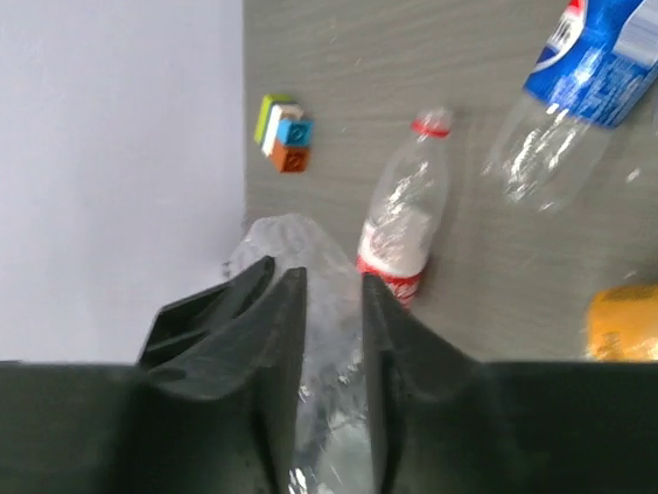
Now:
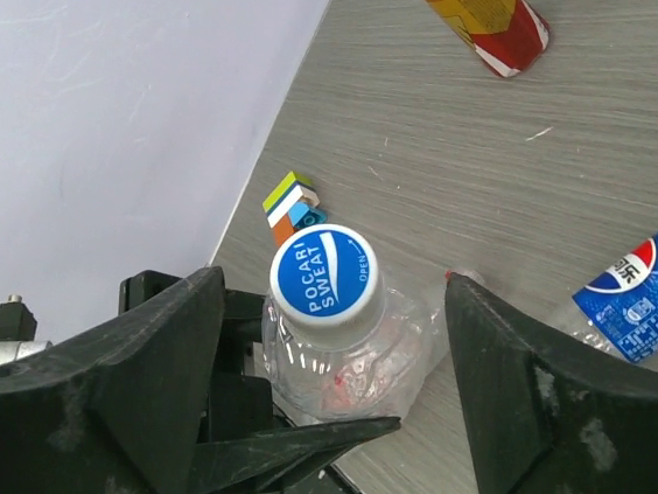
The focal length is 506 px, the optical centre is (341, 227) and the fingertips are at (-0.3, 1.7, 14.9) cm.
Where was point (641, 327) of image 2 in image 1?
[595, 84]
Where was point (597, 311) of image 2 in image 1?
[550, 88]
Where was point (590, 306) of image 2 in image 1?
[543, 87]
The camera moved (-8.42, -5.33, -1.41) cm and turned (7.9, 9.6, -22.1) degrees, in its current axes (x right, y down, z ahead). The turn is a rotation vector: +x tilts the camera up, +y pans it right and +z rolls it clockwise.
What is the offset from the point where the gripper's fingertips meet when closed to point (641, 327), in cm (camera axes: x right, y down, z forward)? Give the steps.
In image 1: (595, 84)
Lens distortion: small
With the camera's turn undone = (595, 84) rotated by (-7.9, -9.6, 22.1) degrees = (514, 243)
Parallax in x = 514 - 641 = -127 px
Pixels from centre = 514 - 341 = 173 px
Depth = (focal length * move right - pixels from centre * move ahead) / parallax = (506 * (-8.42) - 173 * (-1.41)) / (-127) = (-4260.52 - (-243.93)) / (-127) = -4016.59 / (-127) = 31.6 cm
Right of the camera ~ 18.9 cm
Down from the camera ~ 6.4 cm
Offset = (right, down, depth) - fingertips = (18.9, 6.4, 31.6) - (-0.3, 1.7, 14.9) = (19.2, 4.7, 16.7) cm
Is that point where the fingertips would close? no
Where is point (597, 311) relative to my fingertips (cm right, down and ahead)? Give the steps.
In image 1: (550, 88)
Lens distortion: small
With the camera's turn undone = (550, 88) rotated by (-7.9, -9.6, 22.1) degrees = (476, 231)
Parallax in x = 476 - 597 = -121 px
Pixels from centre = 476 - 341 = 135 px
Depth = (focal length * move right - pixels from centre * move ahead) / parallax = (506 * (-8.42) - 135 * (-1.41)) / (-121) = (-4260.52 - (-190.35)) / (-121) = -4070.17 / (-121) = 33.6 cm
Right of the camera ~ 17.2 cm
Down from the camera ~ 5.6 cm
Offset = (right, down, depth) - fingertips = (17.2, 5.6, 33.6) - (-0.3, 1.7, 14.9) = (17.5, 3.9, 18.7) cm
Is that point where the fingertips would close? no
